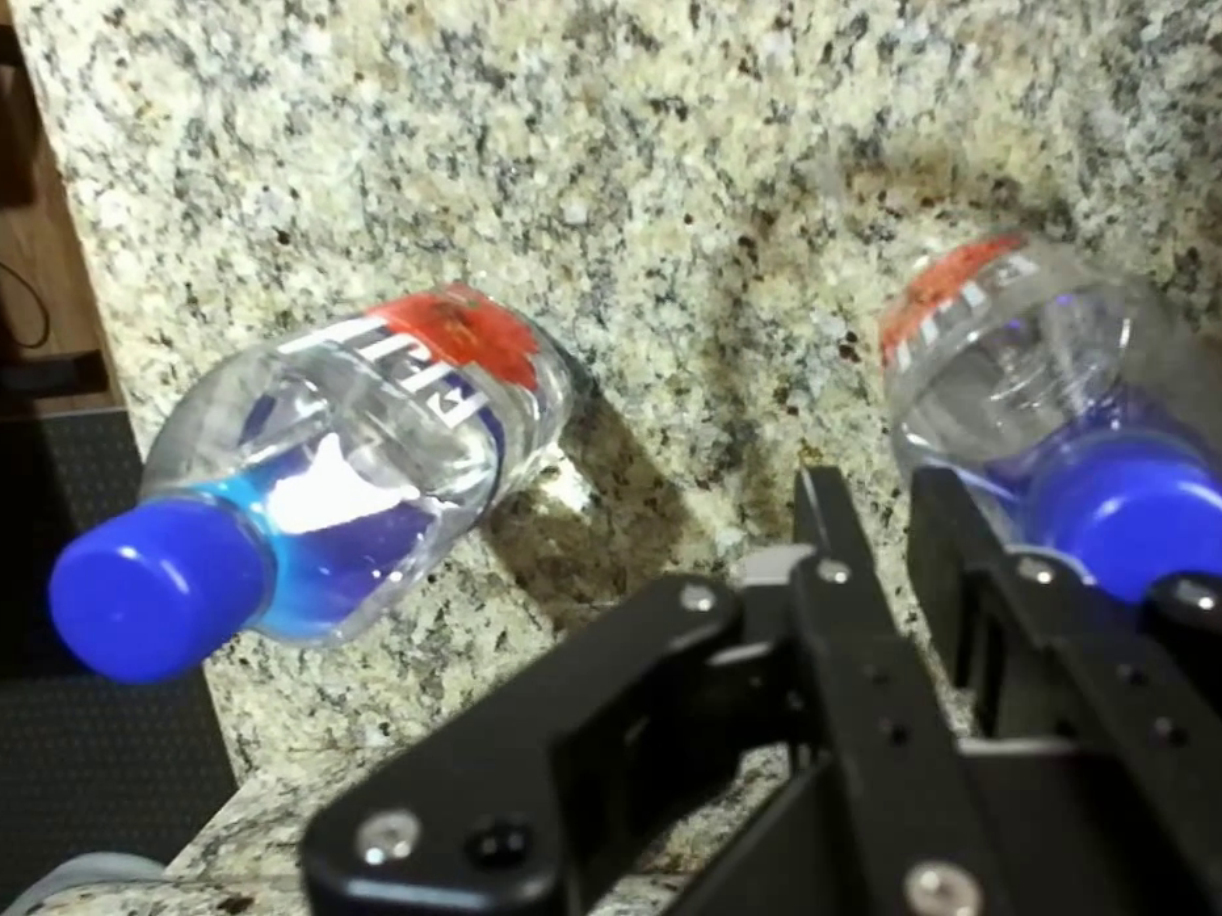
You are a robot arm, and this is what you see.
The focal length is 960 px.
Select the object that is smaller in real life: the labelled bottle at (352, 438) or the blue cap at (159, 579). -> blue cap
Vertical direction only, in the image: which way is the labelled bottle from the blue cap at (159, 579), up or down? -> up
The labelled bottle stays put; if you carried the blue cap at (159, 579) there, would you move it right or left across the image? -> right
